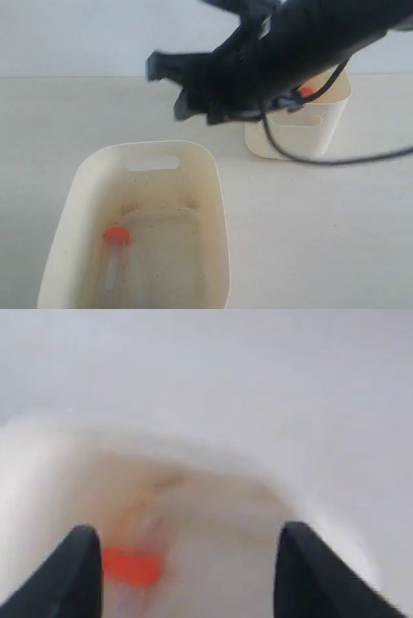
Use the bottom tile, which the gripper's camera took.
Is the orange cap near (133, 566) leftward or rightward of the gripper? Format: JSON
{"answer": "left"}
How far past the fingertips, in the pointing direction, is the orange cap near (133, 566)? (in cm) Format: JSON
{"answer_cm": 19.8}
